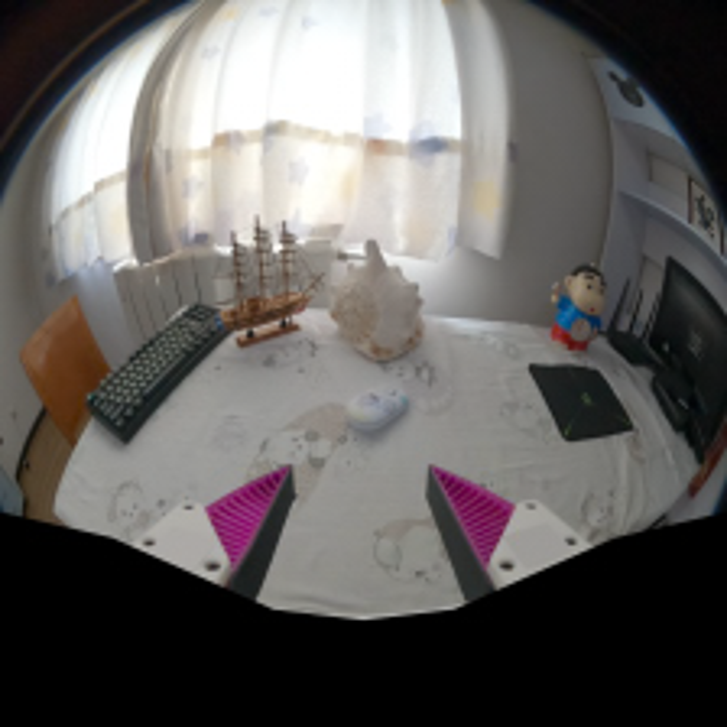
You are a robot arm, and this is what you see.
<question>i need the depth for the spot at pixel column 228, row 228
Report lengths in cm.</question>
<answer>66.2 cm.</answer>
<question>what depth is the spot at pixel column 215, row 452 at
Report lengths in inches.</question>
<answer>12.7 in.</answer>
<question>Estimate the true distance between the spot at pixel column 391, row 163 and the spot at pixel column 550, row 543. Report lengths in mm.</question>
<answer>736 mm.</answer>
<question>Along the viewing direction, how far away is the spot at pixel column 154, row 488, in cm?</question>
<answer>25.5 cm.</answer>
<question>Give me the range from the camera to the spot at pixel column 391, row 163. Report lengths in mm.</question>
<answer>563 mm.</answer>
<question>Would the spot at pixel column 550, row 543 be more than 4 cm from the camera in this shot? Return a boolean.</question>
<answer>True</answer>
